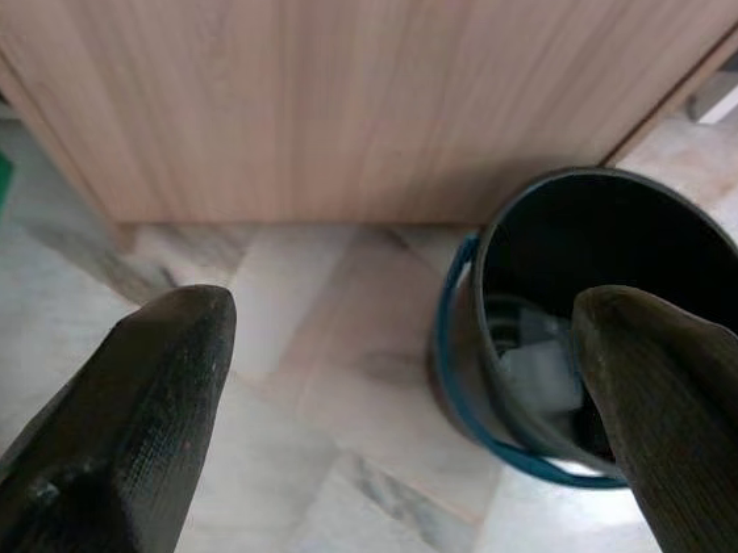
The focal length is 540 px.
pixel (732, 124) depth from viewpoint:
90.6 cm
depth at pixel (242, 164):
53.9 cm
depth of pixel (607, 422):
9.3 cm
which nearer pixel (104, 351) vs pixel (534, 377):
pixel (104, 351)
